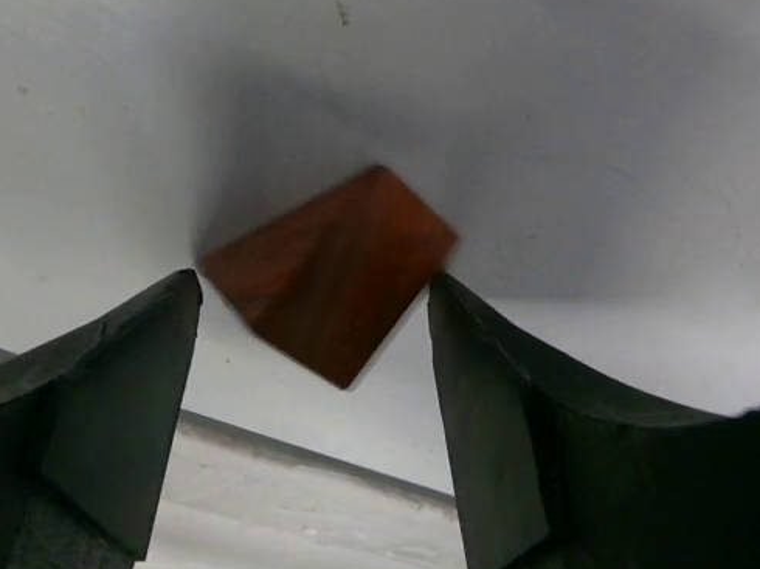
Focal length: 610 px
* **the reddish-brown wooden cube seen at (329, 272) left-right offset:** Right by 0.5cm
